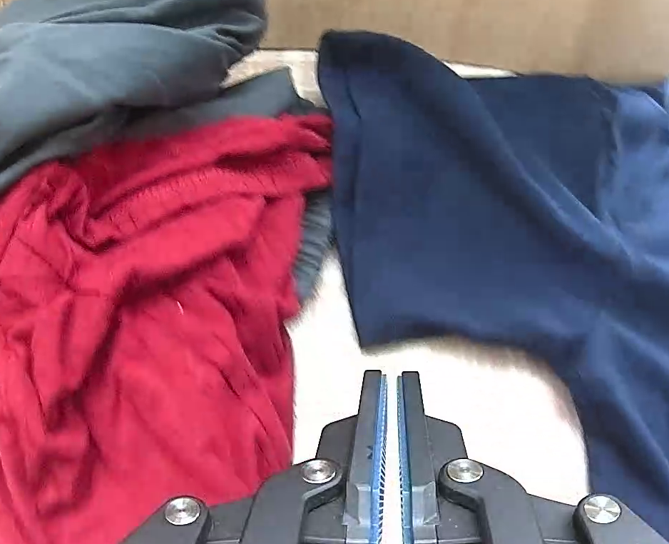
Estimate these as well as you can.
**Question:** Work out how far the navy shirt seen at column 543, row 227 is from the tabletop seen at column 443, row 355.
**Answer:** 0.072 metres.

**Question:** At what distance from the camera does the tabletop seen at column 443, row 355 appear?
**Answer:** 0.149 metres.

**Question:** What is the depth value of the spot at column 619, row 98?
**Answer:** 0.227 metres.

